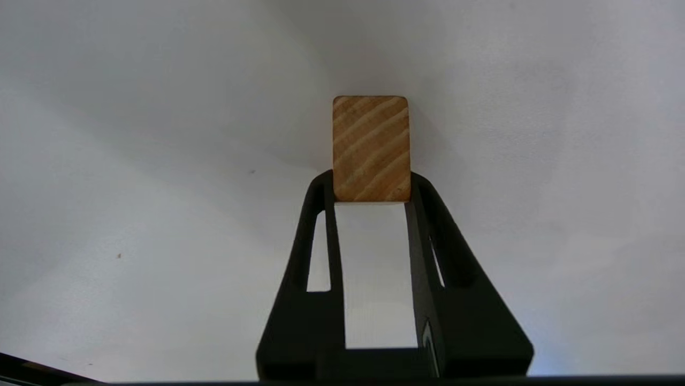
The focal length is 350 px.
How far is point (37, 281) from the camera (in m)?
0.178
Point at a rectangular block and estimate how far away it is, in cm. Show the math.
Position in the image: (372, 165)
Edge pixels: (371, 96), (371, 201)
Size in pixels = 201 − 96 = 105 px
Actual size ≈ 3.2 cm
Distance = focal length × actual size / size in pixels = 350 × 3.2 / 105 = 10.7 cm
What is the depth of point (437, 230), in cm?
10.3
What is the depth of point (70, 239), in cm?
15.8
